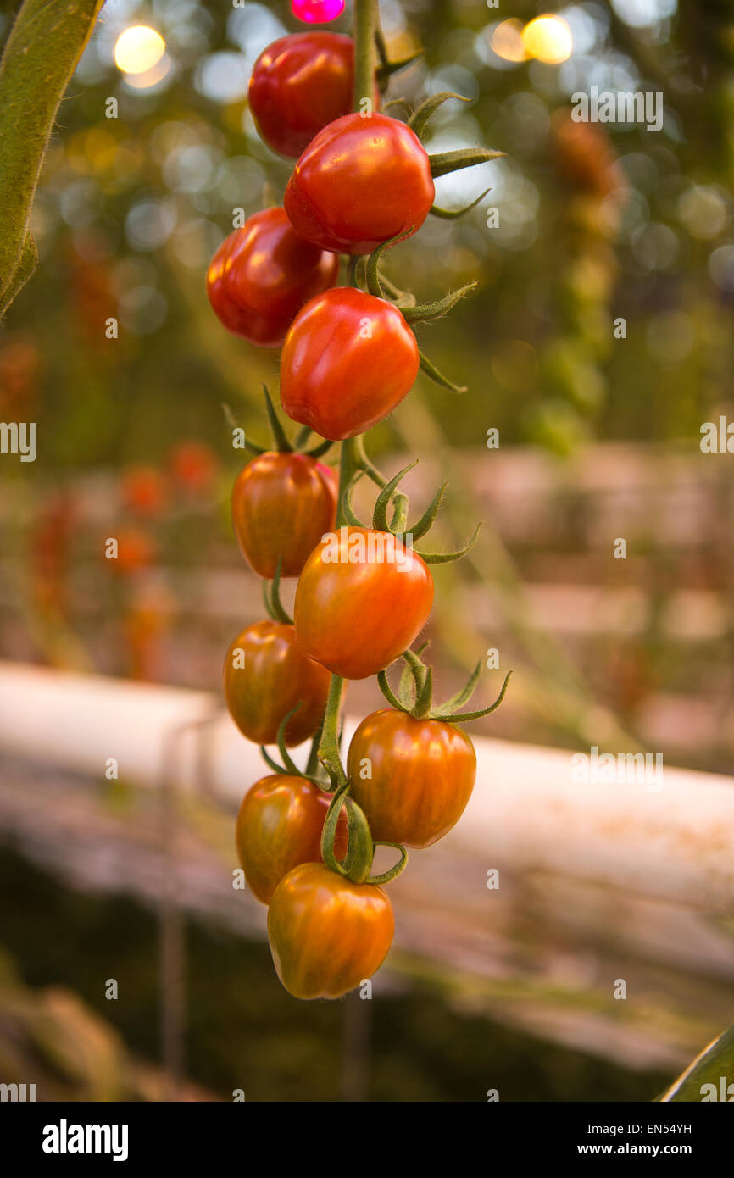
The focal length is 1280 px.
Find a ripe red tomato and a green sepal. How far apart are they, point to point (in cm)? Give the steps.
Ripe red tomato: pixel (347, 363), depth ≈ 32.6 cm
Green sepal: pixel (355, 837), depth ≈ 34.6 cm
Difference across the image ≈ 12.4 cm
Depth difference = 34.6 - 32.6 = 2.0 cm
Straight-line distance = sqrt(difference across the image^2 + depth difference^2) = sqrt(12.4^2 + 2.0^2) = 12.6 cm
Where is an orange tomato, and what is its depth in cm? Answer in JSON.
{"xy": [361, 601], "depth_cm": 33.2}
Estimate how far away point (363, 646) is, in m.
0.336
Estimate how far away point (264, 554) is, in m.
0.387
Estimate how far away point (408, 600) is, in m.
0.342
